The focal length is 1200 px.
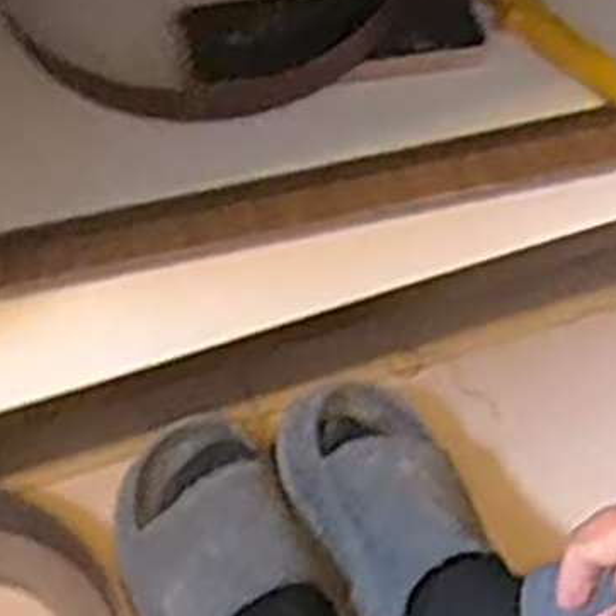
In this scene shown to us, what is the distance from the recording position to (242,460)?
2.372 ft

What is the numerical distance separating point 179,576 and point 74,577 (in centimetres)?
7.2

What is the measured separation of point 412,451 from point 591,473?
0.158 m

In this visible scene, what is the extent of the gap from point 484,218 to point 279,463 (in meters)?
0.195

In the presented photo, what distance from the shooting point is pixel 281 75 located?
27.44 inches

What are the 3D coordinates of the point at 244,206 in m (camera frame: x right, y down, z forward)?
(-0.038, -0.060, 0.715)

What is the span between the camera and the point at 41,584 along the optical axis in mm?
707

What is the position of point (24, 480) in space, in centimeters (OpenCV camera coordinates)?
(-17.9, 10.9, 74.5)

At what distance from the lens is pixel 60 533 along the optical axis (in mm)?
746

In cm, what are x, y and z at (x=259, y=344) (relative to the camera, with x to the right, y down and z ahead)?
(-2.8, 2.1, 68.5)

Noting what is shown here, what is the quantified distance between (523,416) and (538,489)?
0.170 feet

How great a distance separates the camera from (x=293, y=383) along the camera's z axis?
82.7 cm

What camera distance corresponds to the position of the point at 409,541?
0.674m

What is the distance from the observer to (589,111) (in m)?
0.709

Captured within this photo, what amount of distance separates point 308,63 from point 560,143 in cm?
15.7

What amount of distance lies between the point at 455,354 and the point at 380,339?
0.173 ft

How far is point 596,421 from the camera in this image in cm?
82.7

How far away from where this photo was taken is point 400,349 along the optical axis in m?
0.835
